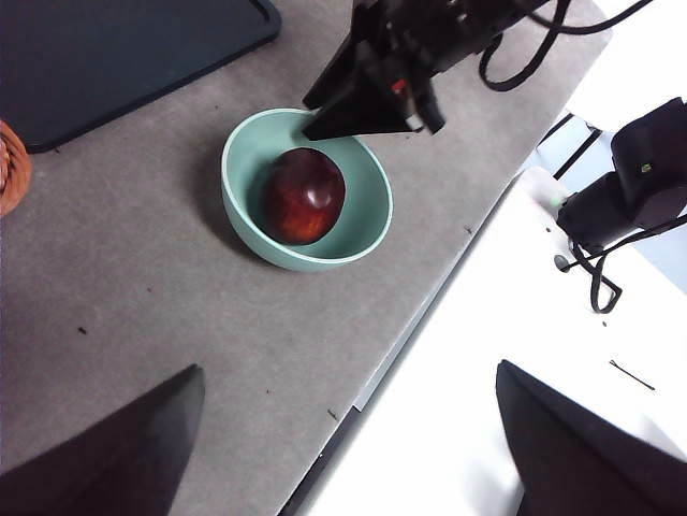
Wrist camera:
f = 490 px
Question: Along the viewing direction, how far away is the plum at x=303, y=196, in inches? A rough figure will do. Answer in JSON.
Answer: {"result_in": 12}

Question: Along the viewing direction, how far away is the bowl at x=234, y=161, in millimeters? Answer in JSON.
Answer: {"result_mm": 334}

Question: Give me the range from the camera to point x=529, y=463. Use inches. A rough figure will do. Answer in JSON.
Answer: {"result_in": 4}

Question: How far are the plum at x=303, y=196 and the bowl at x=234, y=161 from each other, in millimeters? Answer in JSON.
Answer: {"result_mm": 58}

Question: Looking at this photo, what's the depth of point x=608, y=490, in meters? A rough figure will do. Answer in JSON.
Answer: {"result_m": 0.08}

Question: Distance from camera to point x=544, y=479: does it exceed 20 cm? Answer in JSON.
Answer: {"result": false}

